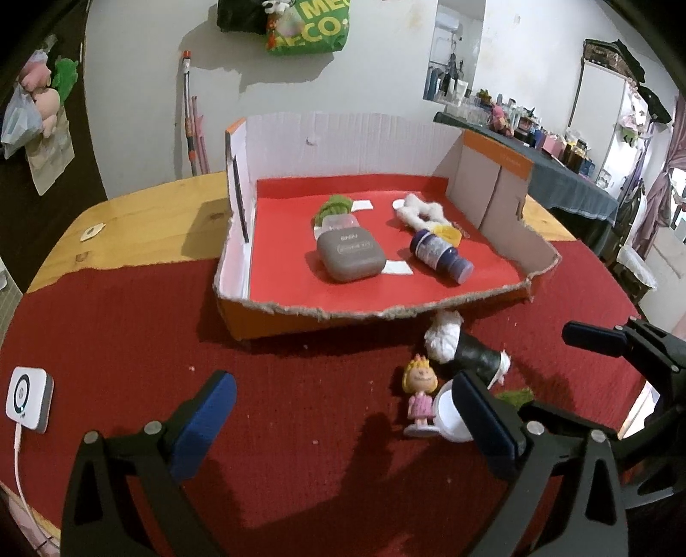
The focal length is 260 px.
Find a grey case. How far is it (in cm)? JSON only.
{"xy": [351, 254], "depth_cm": 20.0}
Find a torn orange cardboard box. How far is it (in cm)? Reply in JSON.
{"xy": [287, 163], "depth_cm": 27.3}
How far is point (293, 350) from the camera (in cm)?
16.9
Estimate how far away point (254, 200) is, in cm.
29.0
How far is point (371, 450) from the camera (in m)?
0.128
